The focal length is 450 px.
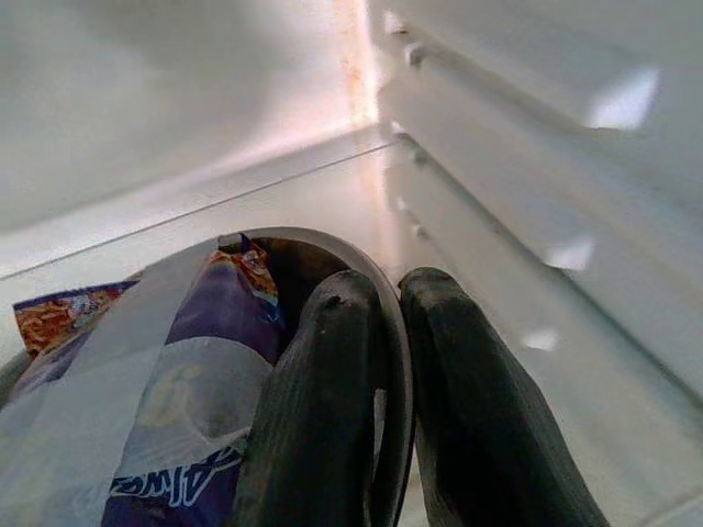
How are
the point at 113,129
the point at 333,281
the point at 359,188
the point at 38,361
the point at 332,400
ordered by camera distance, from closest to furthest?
the point at 332,400 → the point at 333,281 → the point at 38,361 → the point at 113,129 → the point at 359,188

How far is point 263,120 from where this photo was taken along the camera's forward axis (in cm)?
25.7

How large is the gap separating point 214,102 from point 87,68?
0.196 ft

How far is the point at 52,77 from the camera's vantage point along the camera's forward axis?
20.5cm

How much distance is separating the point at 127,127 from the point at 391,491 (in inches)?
9.01

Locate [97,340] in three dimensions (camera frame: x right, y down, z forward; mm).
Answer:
(-62, 20, 109)

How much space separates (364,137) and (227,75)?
0.093 metres

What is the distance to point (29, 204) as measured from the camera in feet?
0.769

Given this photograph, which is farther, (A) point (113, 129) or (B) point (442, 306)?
(A) point (113, 129)

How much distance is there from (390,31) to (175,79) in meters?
0.112

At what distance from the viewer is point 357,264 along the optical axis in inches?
4.91

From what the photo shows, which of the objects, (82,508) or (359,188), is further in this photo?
(359,188)

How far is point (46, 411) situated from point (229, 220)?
0.207 m

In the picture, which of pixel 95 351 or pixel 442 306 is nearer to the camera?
pixel 442 306

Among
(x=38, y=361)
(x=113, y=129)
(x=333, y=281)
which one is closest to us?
(x=333, y=281)

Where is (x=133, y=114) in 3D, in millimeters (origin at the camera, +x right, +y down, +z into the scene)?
(-112, -74, 229)

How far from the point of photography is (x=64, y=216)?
246mm

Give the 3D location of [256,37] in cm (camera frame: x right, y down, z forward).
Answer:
(-4.8, -11.3, 22.7)

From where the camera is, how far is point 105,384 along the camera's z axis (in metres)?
0.094

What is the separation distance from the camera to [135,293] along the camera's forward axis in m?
0.126

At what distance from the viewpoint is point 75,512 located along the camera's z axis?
75 millimetres

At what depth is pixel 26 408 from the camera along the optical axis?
96 mm

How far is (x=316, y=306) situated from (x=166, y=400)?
0.036 metres
